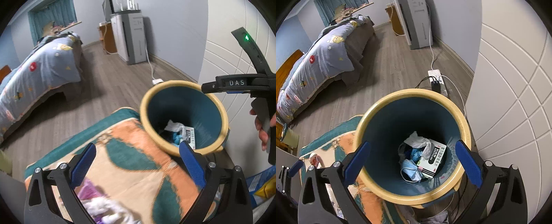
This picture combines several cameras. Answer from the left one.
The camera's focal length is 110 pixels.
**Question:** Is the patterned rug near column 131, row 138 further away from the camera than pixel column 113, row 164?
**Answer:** yes

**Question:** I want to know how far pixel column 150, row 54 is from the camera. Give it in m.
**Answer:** It's about 1.048 m away.

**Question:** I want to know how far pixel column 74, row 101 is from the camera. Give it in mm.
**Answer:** The depth is 770 mm.

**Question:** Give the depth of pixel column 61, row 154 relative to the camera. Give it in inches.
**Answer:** Roughly 9.1 in from the viewpoint.

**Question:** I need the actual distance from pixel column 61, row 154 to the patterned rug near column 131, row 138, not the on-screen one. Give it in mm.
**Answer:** Looks like 215 mm.

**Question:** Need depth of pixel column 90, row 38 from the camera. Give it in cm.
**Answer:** Maybe 230.1 cm.

